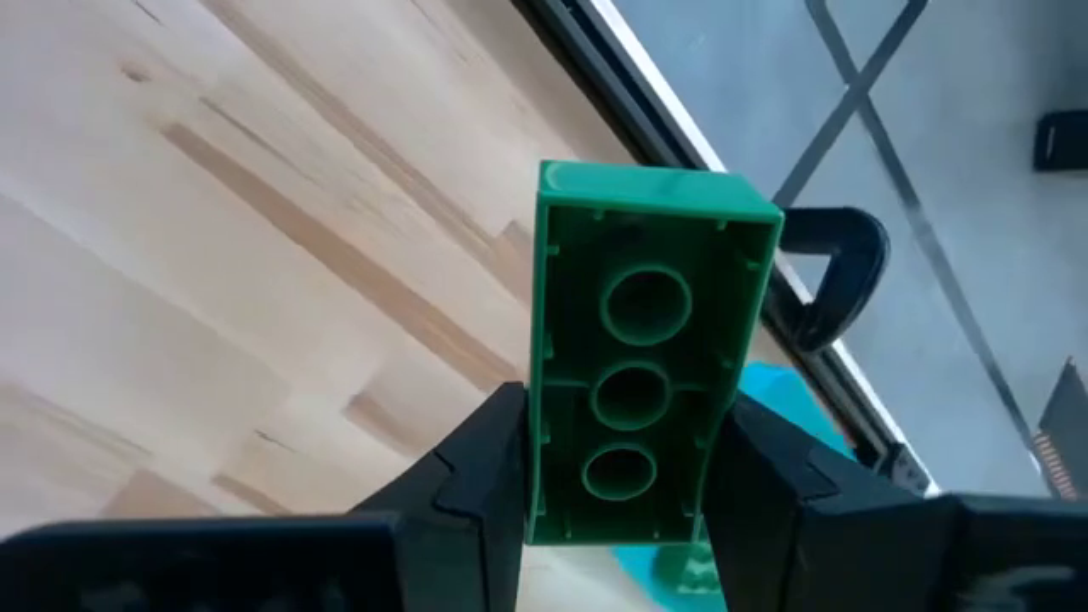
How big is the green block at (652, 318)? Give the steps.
Physical span ≈ 6.5 cm
Edges: (638, 541), (662, 169)
Apparent span = √((662 − 638)² + (541 − 169)²) = 373 px
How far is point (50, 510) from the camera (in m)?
0.184
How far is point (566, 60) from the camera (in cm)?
26.1
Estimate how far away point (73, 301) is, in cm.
18.0
